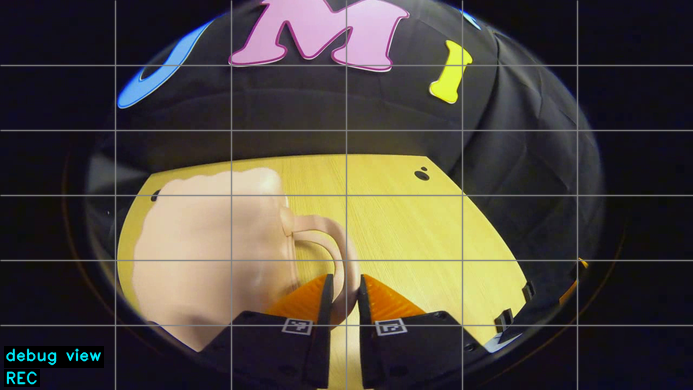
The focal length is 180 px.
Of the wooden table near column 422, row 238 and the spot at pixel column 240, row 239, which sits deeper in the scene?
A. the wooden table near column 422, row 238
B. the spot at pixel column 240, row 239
A.
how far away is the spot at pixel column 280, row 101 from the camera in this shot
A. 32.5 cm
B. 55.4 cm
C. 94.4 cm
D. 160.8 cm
A.
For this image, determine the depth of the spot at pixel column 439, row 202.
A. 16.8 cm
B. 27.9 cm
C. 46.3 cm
C.
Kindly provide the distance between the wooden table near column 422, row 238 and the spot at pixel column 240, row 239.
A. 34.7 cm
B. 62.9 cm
A.
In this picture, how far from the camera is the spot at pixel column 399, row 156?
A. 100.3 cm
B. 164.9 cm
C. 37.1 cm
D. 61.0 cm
D.
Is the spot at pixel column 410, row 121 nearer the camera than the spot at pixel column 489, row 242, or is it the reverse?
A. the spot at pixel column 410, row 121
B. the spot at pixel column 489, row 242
B.
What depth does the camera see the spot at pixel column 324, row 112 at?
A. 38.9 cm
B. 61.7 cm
A.
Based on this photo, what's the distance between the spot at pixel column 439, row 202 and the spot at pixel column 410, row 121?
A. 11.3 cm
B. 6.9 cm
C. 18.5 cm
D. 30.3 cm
D.
